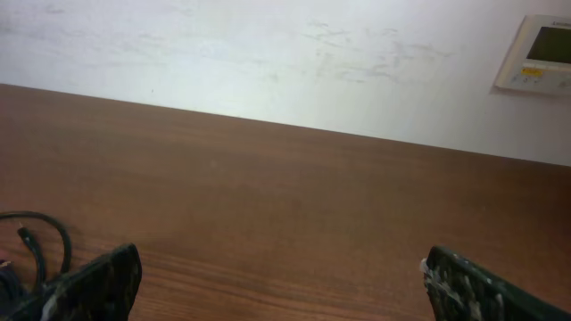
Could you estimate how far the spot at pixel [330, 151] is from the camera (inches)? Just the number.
21.5
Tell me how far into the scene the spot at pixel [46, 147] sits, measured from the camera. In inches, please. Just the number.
18.1
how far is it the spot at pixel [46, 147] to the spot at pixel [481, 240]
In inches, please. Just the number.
25.7
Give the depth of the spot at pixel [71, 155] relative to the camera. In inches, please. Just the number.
17.6
